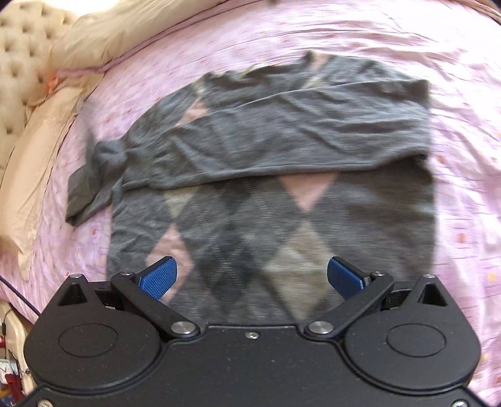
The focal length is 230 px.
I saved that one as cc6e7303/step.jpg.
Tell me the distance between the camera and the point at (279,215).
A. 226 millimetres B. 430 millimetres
A. 226 millimetres
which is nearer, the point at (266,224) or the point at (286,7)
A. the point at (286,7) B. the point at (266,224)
B. the point at (266,224)
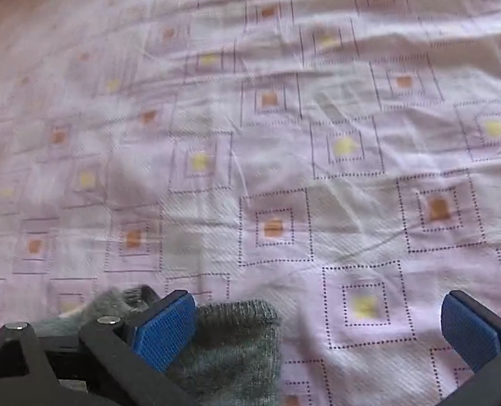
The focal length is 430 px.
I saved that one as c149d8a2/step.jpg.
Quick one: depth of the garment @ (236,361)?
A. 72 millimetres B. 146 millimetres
B. 146 millimetres
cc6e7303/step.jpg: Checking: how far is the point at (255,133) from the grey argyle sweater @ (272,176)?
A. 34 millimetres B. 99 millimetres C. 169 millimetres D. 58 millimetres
D. 58 millimetres
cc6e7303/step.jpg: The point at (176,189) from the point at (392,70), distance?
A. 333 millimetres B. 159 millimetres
A. 333 millimetres
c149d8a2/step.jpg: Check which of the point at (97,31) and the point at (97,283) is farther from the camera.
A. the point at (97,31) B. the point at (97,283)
A. the point at (97,31)
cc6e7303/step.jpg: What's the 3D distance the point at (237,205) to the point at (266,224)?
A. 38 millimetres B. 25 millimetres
A. 38 millimetres
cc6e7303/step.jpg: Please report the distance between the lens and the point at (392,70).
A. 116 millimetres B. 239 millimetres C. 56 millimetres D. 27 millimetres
B. 239 millimetres
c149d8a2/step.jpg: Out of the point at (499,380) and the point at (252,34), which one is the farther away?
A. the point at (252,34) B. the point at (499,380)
A. the point at (252,34)
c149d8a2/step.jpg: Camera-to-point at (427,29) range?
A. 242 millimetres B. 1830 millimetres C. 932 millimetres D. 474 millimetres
A. 242 millimetres
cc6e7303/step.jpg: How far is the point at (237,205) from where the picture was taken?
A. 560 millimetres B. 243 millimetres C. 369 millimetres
B. 243 millimetres
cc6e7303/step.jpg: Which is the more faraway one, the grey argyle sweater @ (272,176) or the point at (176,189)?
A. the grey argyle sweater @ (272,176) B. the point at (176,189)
B. the point at (176,189)
